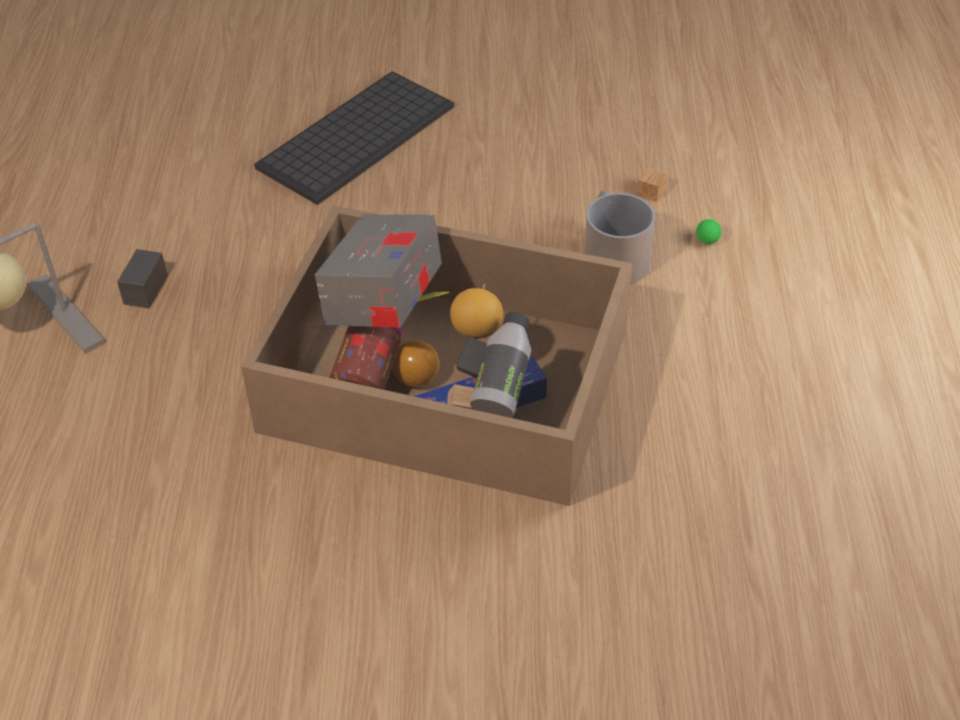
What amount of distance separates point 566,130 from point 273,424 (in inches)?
28.22

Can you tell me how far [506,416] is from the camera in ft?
5.336

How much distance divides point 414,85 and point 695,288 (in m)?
0.594

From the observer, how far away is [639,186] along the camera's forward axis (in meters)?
1.994

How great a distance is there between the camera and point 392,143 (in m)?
2.076

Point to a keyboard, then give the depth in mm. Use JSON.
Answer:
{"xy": [353, 137], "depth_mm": 2083}

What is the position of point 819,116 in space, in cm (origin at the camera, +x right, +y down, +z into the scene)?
(52.1, -37.4, 213.1)

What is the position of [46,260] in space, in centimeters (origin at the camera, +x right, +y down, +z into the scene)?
(-55.5, -12.7, 177.7)

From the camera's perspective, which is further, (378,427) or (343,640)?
(378,427)

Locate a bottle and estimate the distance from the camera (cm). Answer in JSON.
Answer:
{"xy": [503, 368], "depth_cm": 161.0}

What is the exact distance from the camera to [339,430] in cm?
165.5

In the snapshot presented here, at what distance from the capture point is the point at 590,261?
68.46 inches

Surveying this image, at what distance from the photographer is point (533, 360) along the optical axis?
173.3cm

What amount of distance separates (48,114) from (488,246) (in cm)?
82.0

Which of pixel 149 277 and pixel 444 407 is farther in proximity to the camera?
pixel 149 277

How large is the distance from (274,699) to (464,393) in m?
0.424

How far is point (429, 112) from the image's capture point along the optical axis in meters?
2.127

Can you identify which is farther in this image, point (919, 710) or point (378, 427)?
point (378, 427)

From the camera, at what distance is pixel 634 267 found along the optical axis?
186.0 cm
